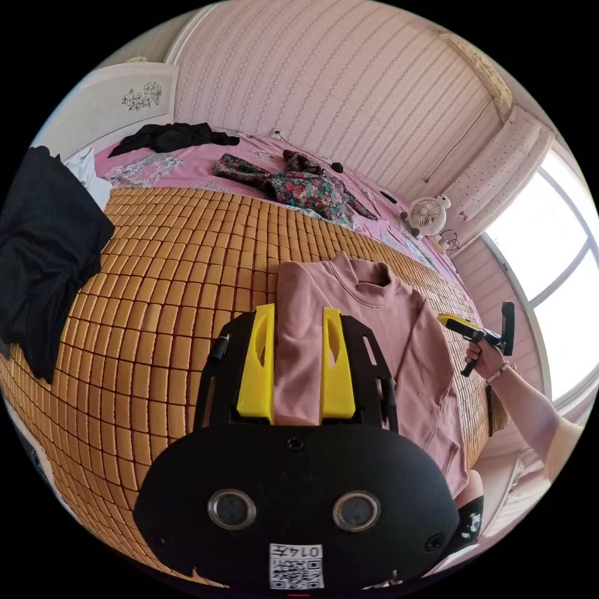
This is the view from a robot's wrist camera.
is the floral garment @ [293, 181] further away than 20 centimetres from cam
True or false? true
What is the true 3D distance from pixel [206, 282] to pixel [229, 382]? No need to be exact. Don't use digits. twenty-three centimetres
distance from camera to the bamboo mat @ [175, 274]? No need to be exact. Don't use digits. twenty-four centimetres
Please compare pixel [228, 241] and the pink shirt @ [374, 318] and say which is nearer to the camera. pixel [228, 241]
Distance of pixel [229, 382] from the lens? No need to be exact. Don't use digits. seven centimetres
Pick the nearer of pixel [206, 282] and pixel [326, 157]. pixel [206, 282]
Which is farther from the spot the photo was taken from, pixel [372, 175] or pixel [395, 238]? pixel [372, 175]
